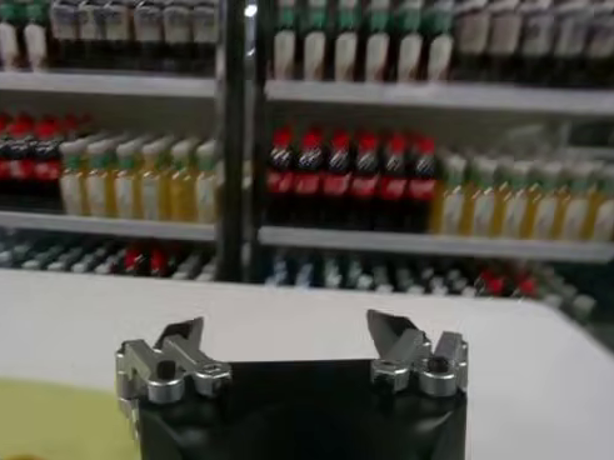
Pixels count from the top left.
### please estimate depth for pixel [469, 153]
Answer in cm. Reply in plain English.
Along the camera's viewing axis, pixel [469, 153] is 113.7 cm out.

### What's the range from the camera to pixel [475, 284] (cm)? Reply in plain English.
Looking through the camera, pixel [475, 284] is about 115.5 cm away.

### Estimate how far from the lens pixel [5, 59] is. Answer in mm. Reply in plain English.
Looking through the camera, pixel [5, 59] is about 992 mm away.

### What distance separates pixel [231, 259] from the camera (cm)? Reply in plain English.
Seen from the camera, pixel [231, 259] lies at a depth of 99.5 cm.

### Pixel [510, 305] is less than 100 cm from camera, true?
yes

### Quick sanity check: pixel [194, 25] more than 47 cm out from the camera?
yes

